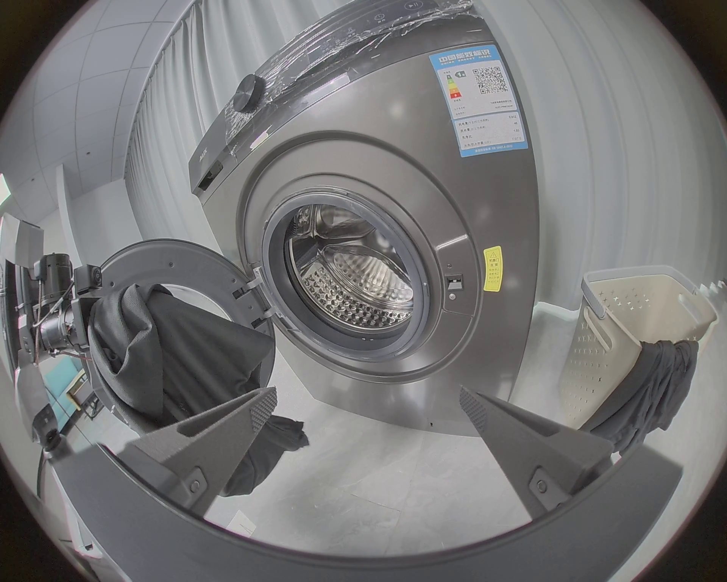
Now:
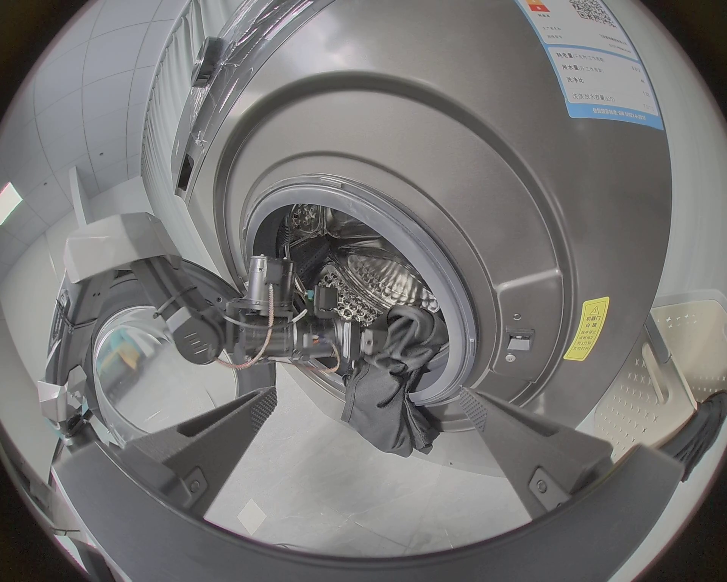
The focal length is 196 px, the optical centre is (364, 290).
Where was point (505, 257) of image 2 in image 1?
[436, 230]
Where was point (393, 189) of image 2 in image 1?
[375, 196]
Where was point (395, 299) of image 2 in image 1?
[375, 292]
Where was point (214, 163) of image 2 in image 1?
[244, 171]
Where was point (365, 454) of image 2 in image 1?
[355, 429]
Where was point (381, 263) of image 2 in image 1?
[362, 260]
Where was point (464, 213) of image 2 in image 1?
[412, 208]
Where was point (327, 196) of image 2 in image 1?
[336, 200]
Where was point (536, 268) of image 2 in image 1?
[454, 235]
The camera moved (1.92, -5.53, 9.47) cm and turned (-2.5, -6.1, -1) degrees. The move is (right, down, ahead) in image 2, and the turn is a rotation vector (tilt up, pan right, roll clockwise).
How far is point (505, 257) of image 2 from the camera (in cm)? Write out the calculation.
Same point in image 1: (436, 230)
Lens distortion: too large to triangulate
Depth by eye ≈ 10.2 cm
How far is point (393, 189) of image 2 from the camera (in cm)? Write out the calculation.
Same point in image 1: (375, 196)
Lens distortion: too large to triangulate
Depth by eye ≈ 11.8 cm
